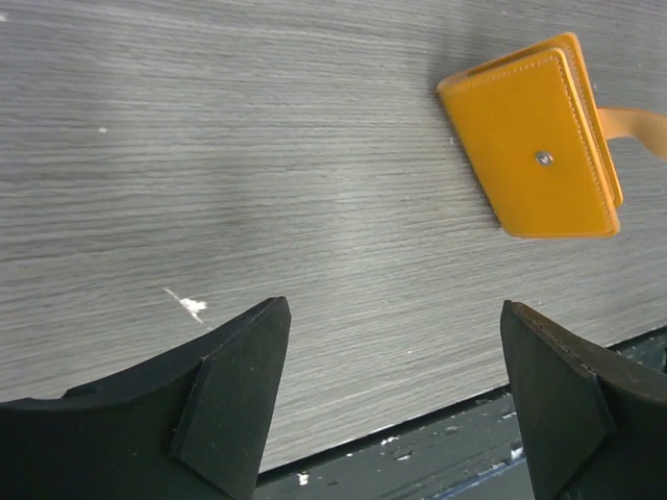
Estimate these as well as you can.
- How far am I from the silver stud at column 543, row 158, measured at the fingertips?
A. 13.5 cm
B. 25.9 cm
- A. 13.5 cm
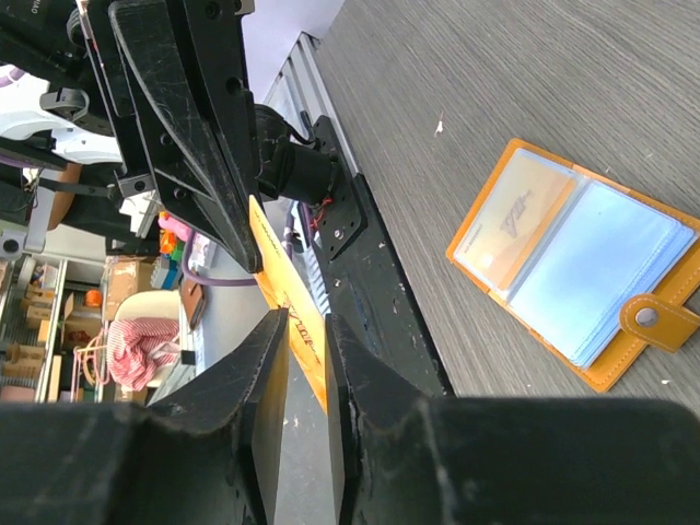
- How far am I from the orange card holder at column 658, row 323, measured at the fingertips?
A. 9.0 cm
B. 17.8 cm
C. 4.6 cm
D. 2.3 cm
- B. 17.8 cm
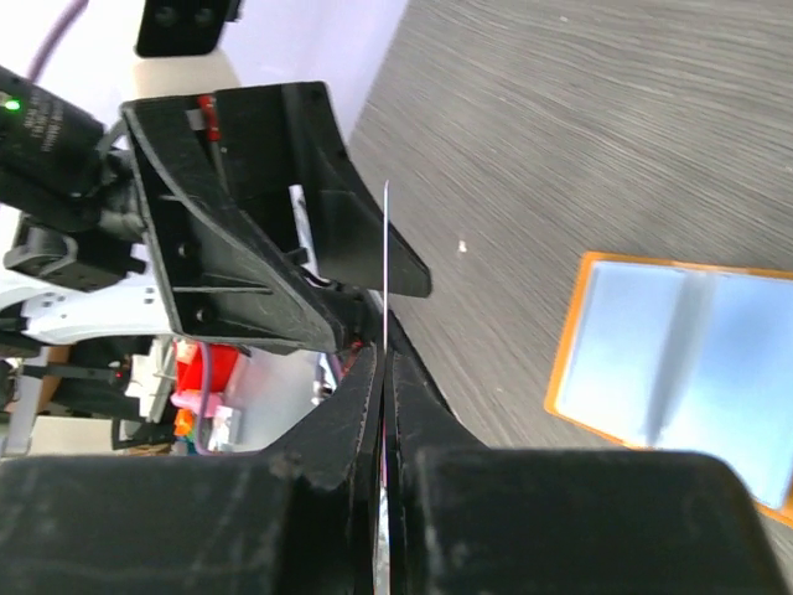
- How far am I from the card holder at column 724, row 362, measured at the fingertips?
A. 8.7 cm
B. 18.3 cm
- B. 18.3 cm
